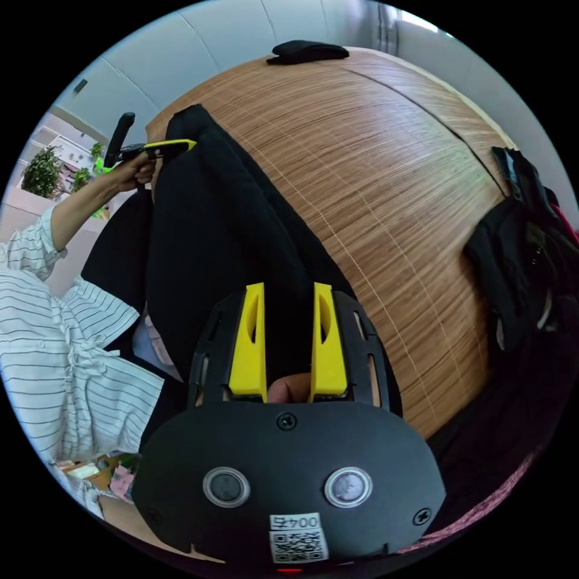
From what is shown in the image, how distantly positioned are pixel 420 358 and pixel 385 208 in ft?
0.898

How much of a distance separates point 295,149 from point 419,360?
48.4 cm

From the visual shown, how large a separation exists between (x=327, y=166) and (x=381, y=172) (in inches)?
4.33

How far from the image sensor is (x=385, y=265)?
0.817 feet

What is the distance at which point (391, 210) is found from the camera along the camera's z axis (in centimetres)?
25.0

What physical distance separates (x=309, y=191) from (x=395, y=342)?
1.000 ft

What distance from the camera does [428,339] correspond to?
22.7cm

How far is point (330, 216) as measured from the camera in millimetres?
268

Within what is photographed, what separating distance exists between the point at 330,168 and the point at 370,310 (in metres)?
0.279

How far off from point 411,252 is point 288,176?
270mm

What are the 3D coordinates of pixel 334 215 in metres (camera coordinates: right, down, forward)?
(0.075, -0.134, 0.267)

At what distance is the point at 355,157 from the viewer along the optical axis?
0.265 m

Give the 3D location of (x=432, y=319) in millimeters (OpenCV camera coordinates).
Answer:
(248, 47, 228)

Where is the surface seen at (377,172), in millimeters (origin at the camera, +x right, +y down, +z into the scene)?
(173, -239, 256)

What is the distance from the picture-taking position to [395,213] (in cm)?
24.9

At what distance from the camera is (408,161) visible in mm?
243

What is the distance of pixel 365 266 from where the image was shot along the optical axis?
0.835 ft

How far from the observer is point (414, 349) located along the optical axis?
231mm
